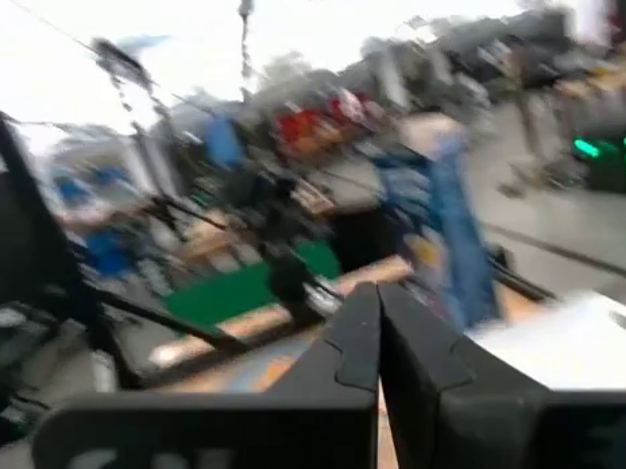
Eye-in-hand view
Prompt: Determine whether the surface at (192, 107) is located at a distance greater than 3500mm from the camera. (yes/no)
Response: Yes.

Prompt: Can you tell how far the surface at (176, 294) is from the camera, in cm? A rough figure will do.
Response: Roughly 198cm.

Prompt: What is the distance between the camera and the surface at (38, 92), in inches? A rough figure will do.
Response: Roughly 153in.

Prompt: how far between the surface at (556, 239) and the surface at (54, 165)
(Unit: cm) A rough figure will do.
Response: Roughly 425cm.

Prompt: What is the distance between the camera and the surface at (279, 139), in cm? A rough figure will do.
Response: Roughly 463cm.

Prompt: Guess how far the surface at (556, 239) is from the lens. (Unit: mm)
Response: Roughly 2904mm.

